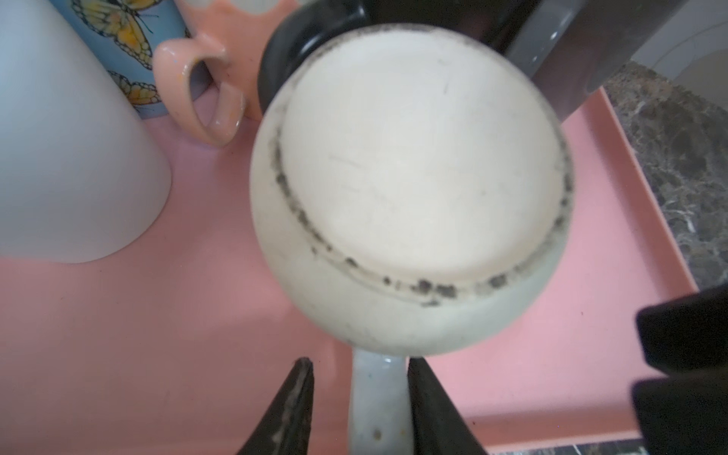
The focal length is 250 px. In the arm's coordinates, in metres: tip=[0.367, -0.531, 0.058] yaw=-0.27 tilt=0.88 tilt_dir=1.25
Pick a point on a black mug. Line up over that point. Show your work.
Black mug: at (570, 41)
Where the gripper would land: (354, 368)
Error right in the picture ≈ 0.086 m
Error up in the picture ≈ 0.117 m
Picture right, in the arm's axes = (cos(yaw), sin(yaw)) = (cos(-0.27), sin(-0.27)) = (0.964, -0.267)
Picture up, in the arm's axes = (-sin(yaw), cos(yaw)) = (0.267, 0.964)
Move = error right × picture right + error up × picture up = 0.086 × (0.964, -0.267) + 0.117 × (0.267, 0.964) = (0.114, 0.090) m
Goal = tip + move = (0.367, -0.531) + (0.114, 0.090) = (0.481, -0.441) m
Length of the move = √(0.114² + 0.090²) = 0.145 m
Lined up to begin with (within 0.02 m)? 0.145 ≥ 0.02, so no
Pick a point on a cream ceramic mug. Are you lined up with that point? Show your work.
Cream ceramic mug: at (413, 182)
Where the gripper would land: (354, 368)
Error right in the picture ≈ 0.008 m
Error up in the picture ≈ 0.039 m
Picture right, in the arm's axes = (cos(yaw), sin(yaw)) = (cos(-0.27), sin(-0.27)) = (0.964, -0.267)
Picture up, in the arm's axes = (-sin(yaw), cos(yaw)) = (0.267, 0.964)
Move = error right × picture right + error up × picture up = 0.008 × (0.964, -0.267) + 0.039 × (0.267, 0.964) = (0.018, 0.035) m
Goal = tip + move = (0.367, -0.531) + (0.018, 0.035) = (0.385, -0.496) m
Length of the move = √(0.018² + 0.035²) = 0.039 m
Lined up (within 0.02 m)? 0.039 ≥ 0.02, so no
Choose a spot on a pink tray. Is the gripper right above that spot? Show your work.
Pink tray: at (152, 342)
Where the gripper would land: (354, 368)
Error right in the picture ≈ -0.097 m
Error up in the picture ≈ 0.010 m
Picture right, in the arm's axes = (cos(yaw), sin(yaw)) = (cos(-0.27), sin(-0.27)) = (0.964, -0.267)
Picture up, in the arm's axes = (-sin(yaw), cos(yaw)) = (0.267, 0.964)
Move = error right × picture right + error up × picture up = -0.097 × (0.964, -0.267) + 0.010 × (0.267, 0.964) = (-0.091, 0.036) m
Goal = tip + move = (0.367, -0.531) + (-0.091, 0.036) = (0.276, -0.495) m
Length of the move = √((-0.091)² + 0.036²) = 0.098 m
Lined up (within 0.02 m)? 0.098 ≥ 0.02, so no
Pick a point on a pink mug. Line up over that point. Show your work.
Pink mug: at (231, 25)
Where the gripper would land: (354, 368)
Error right in the picture ≈ -0.059 m
Error up in the picture ≈ 0.131 m
Picture right, in the arm's axes = (cos(yaw), sin(yaw)) = (cos(-0.27), sin(-0.27)) = (0.964, -0.267)
Picture up, in the arm's axes = (-sin(yaw), cos(yaw)) = (0.267, 0.964)
Move = error right × picture right + error up × picture up = -0.059 × (0.964, -0.267) + 0.131 × (0.267, 0.964) = (-0.022, 0.142) m
Goal = tip + move = (0.367, -0.531) + (-0.022, 0.142) = (0.345, -0.389) m
Length of the move = √((-0.022)² + 0.142²) = 0.144 m
Lined up to begin with (within 0.02 m)? 0.144 ≥ 0.02, so no
